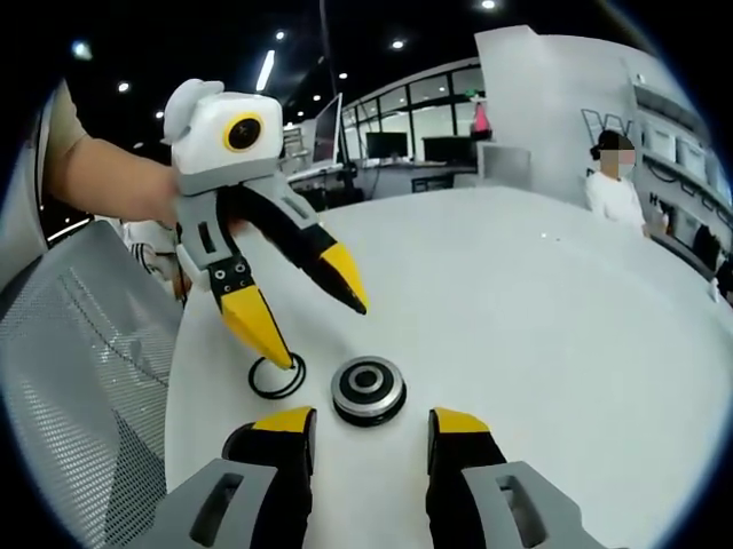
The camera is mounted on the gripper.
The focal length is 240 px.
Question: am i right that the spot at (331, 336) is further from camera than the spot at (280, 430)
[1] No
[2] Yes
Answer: 2

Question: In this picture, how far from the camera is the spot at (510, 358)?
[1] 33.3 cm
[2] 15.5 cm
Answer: 2

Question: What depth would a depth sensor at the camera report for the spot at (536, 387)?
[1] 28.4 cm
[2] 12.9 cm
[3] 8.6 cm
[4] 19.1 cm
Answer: 2

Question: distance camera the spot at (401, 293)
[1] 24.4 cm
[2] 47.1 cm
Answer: 1

